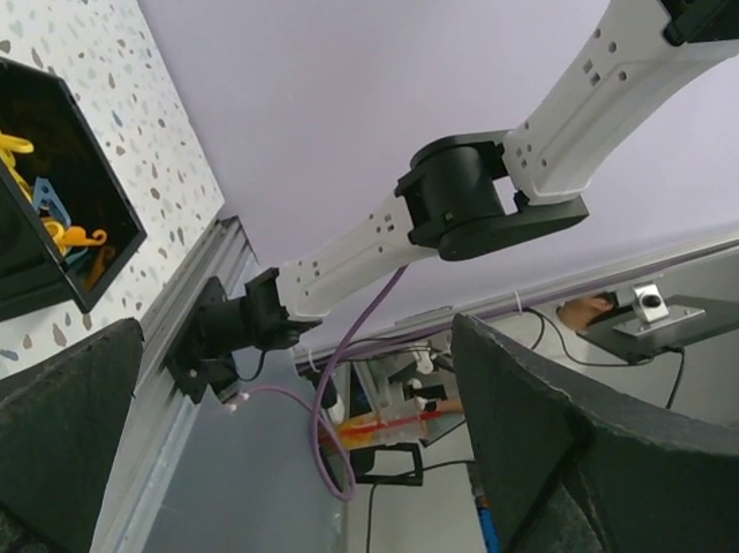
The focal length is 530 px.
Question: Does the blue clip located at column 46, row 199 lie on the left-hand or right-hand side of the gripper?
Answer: left

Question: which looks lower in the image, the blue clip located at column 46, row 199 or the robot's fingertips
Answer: the robot's fingertips

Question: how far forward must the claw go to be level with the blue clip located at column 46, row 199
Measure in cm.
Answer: 21.0 centimeters

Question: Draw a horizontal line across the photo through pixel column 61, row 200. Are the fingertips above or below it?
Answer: below

